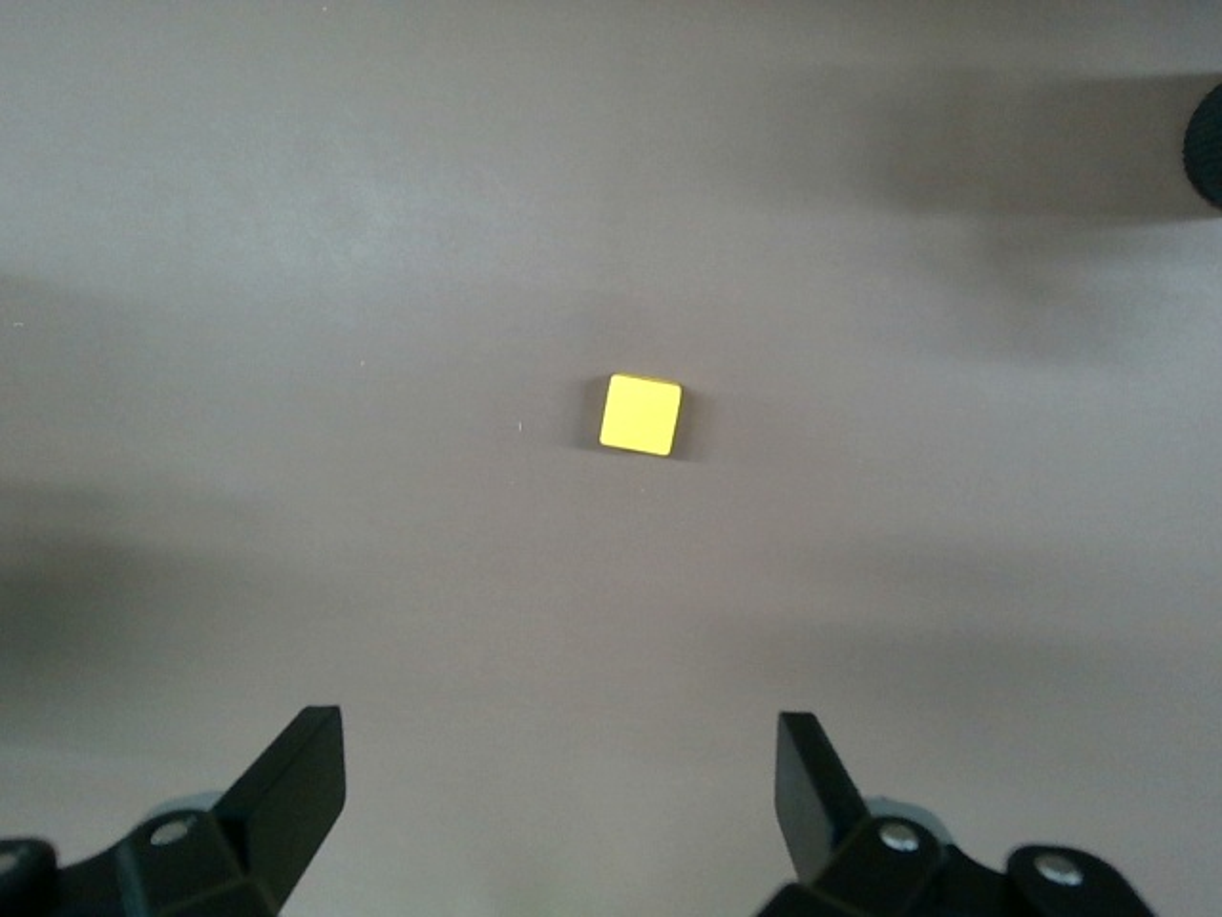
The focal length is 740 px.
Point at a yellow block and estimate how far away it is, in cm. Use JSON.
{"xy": [642, 405], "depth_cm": 51.9}
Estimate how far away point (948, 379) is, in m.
0.544
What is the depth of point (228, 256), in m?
0.563
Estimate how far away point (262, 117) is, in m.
0.546
